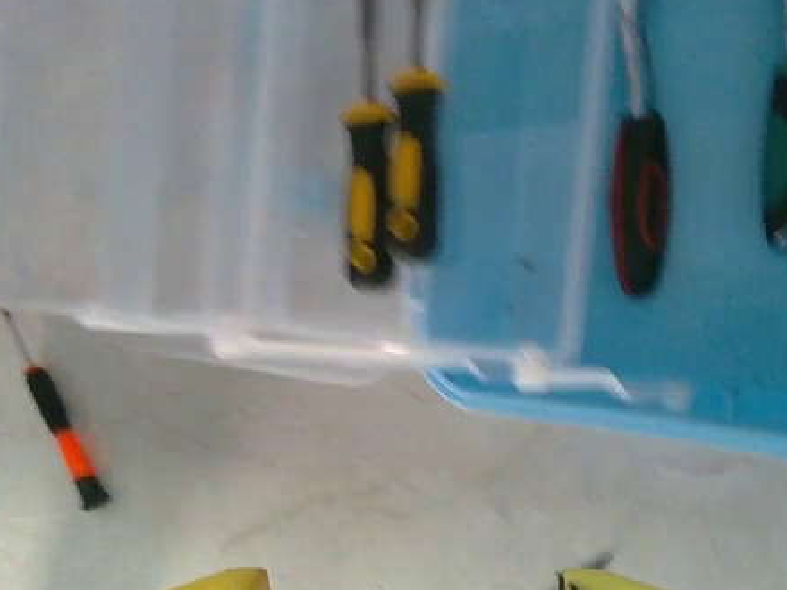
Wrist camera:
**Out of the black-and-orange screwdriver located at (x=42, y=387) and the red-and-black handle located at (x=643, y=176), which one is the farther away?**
My answer is the black-and-orange screwdriver.

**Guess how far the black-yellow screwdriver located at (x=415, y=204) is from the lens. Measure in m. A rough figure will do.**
I'd estimate 0.22 meters.

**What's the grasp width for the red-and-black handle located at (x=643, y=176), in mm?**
Around 21 millimeters across.

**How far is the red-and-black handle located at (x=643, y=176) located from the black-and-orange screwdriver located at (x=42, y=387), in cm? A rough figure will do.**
The distance is about 35 centimeters.

